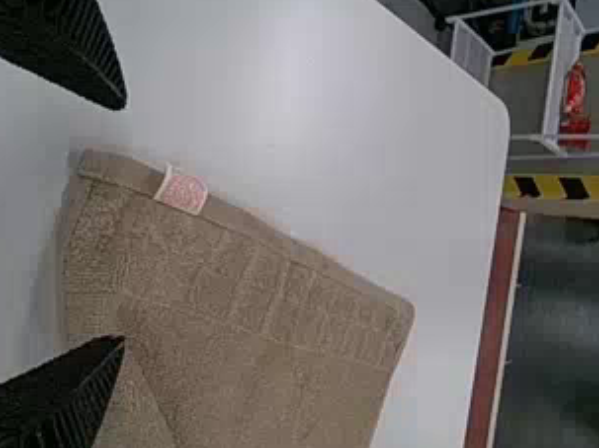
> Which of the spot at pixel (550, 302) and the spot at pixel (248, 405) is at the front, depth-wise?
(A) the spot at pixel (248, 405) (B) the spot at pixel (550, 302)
A
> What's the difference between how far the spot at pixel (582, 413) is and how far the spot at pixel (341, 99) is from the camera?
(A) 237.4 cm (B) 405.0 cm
B
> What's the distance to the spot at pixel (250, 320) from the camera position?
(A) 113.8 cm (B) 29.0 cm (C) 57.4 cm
B
